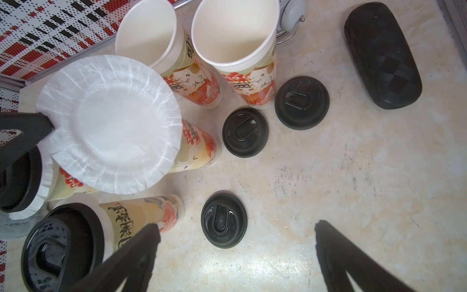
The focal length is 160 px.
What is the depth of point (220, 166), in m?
0.324
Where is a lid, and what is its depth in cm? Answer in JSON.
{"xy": [302, 96], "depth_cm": 27.9}
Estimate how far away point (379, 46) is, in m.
0.239
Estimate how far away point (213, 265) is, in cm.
30.4
